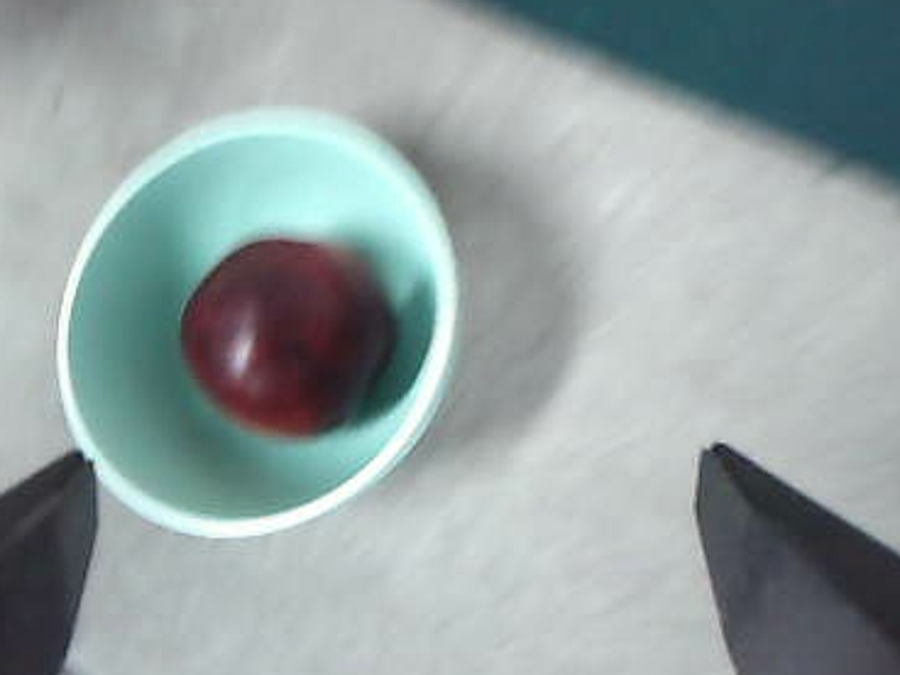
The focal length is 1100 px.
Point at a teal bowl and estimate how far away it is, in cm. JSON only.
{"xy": [270, 172], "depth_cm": 35.1}
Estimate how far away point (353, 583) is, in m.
0.33
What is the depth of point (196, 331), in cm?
30.5
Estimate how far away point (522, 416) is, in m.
0.33
